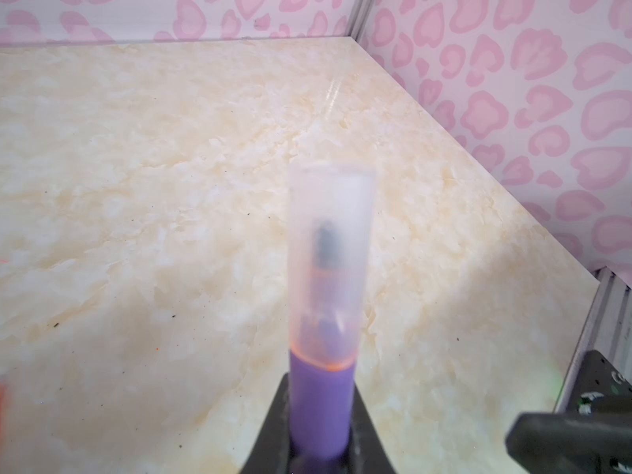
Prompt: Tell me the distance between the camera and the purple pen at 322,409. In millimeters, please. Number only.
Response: 60

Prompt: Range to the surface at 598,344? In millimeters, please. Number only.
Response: 386

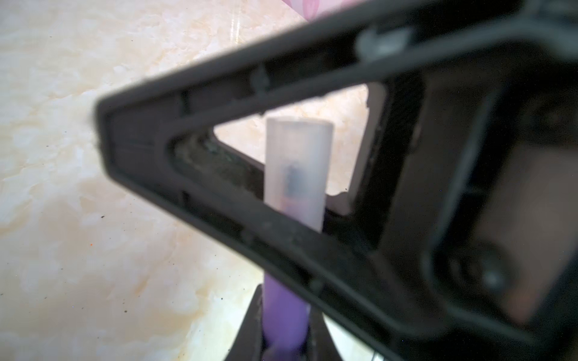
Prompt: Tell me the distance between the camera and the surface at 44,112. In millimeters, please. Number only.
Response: 244

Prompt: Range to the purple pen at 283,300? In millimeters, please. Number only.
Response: 59

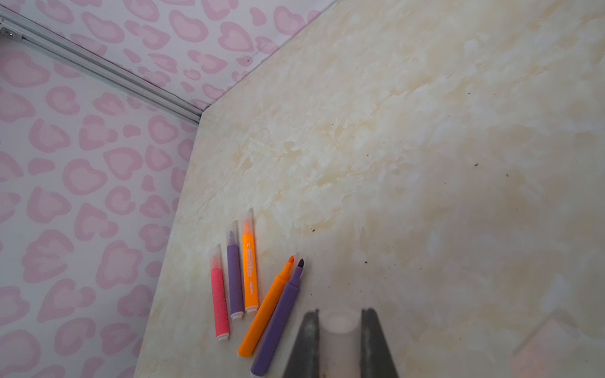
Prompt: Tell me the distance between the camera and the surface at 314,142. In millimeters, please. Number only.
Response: 391

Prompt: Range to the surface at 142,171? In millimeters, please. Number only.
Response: 746

